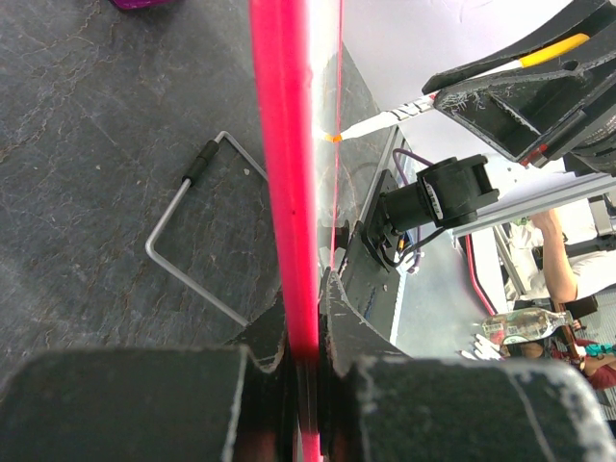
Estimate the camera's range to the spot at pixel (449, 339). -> The spot at pixel (449, 339) sits about 64 centimetres away.
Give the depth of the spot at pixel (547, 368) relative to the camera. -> 3 centimetres from the camera.
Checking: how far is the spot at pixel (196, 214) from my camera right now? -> 28 centimetres from the camera.
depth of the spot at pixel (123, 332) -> Estimated at 21 centimetres.
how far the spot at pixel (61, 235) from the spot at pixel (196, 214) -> About 10 centimetres, straight-line.
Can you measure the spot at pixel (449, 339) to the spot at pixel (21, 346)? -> The distance is about 61 centimetres.
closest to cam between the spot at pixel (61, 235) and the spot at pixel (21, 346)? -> I'd say the spot at pixel (21, 346).
